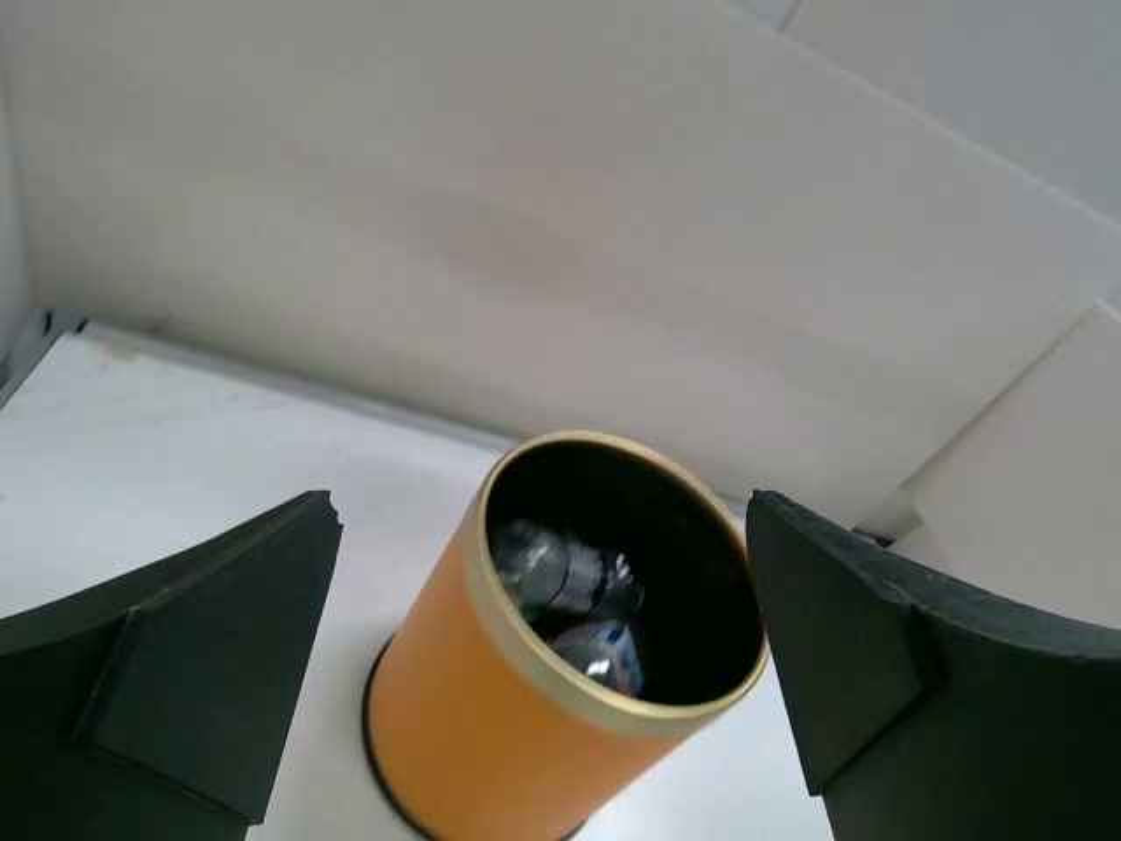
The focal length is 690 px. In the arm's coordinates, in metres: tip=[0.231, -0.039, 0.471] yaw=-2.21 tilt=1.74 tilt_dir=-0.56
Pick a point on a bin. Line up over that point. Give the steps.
Bin: at (473, 719)
Spot straight below the gripper: below the picture
Error right in the picture ~ 0.082 m
Error up in the picture ~ 0.103 m
Picture right, in the arm's axes = (cos(yaw), sin(yaw)) = (cos(-2.21), sin(-2.21)) = (-0.597, -0.803)
Picture up, in the arm's axes = (-sin(yaw), cos(yaw)) = (0.803, -0.597)
Move = error right * picture right + error up * picture up = 0.082 * (-0.597, -0.803) + 0.103 * (0.803, -0.597) = (0.034, -0.127) m
Goal = tip + move = (0.231, -0.039) + (0.034, -0.127) = (0.265, -0.166) m
Length of the move = sqrt(0.034**2 + (-0.127)**2) = 0.131 m
Lined up already (within 0.02 m)? 0.131 >= 0.02, so no
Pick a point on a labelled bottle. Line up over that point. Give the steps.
Labelled bottle: at (605, 652)
Spot straight below the gripper: below the picture
Error right in the picture ~ 0.162 m
Error up in the picture ~ 0.154 m
Picture right, in the arm's axes = (cos(yaw), sin(yaw)) = (cos(-2.21), sin(-2.21)) = (-0.597, -0.803)
Picture up, in the arm's axes = (-sin(yaw), cos(yaw)) = (0.803, -0.597)
Move = error right * picture right + error up * picture up = 0.162 * (-0.597, -0.803) + 0.154 * (0.803, -0.597) = (0.027, -0.222) m
Goal = tip + move = (0.231, -0.039) + (0.027, -0.222) = (0.258, -0.261) m
Length of the move = sqrt(0.027**2 + (-0.222)**2) = 0.224 m
Lined up already (within 0.02 m)? 0.224 >= 0.02, so no
